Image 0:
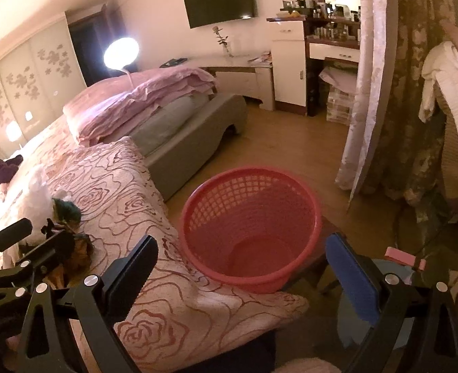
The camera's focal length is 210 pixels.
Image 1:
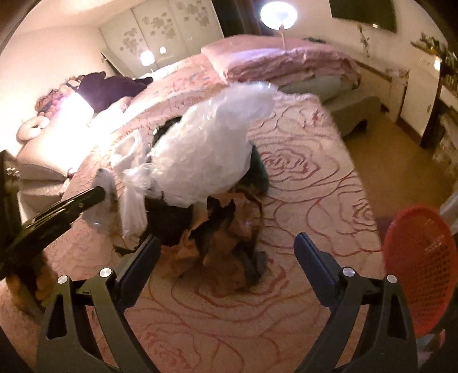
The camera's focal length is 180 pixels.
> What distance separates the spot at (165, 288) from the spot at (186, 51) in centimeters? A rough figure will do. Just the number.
397
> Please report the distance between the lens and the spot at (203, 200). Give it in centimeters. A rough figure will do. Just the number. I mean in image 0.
35
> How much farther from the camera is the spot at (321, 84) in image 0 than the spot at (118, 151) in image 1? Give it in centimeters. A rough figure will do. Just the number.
116
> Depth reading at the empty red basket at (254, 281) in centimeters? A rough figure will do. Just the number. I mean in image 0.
22
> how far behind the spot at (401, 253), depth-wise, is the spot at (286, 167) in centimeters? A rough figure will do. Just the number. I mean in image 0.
92
